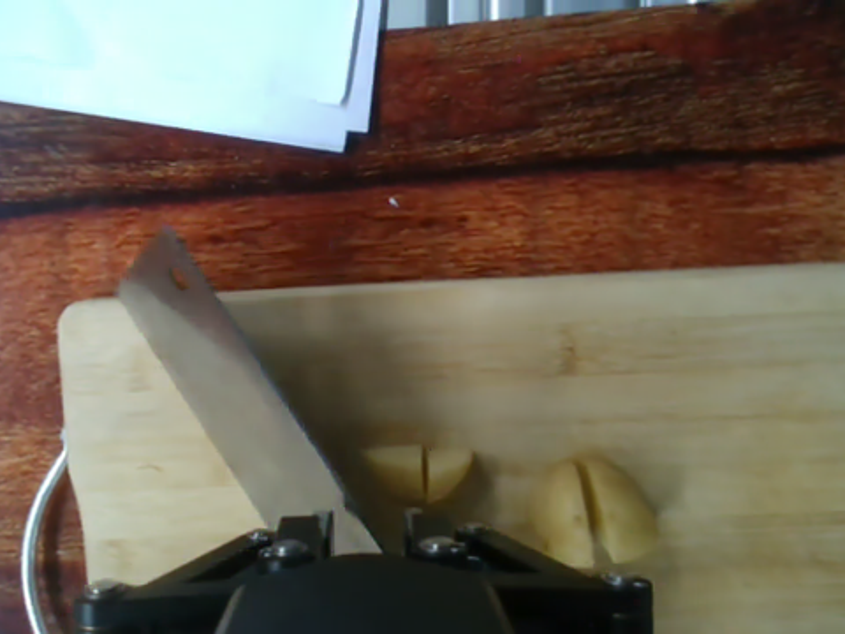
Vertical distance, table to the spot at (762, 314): 0.017m
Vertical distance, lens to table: 0.332m
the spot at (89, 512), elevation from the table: 0.016m
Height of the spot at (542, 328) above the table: 0.017m
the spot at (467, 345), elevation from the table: 0.017m
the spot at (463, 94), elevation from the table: 0.000m
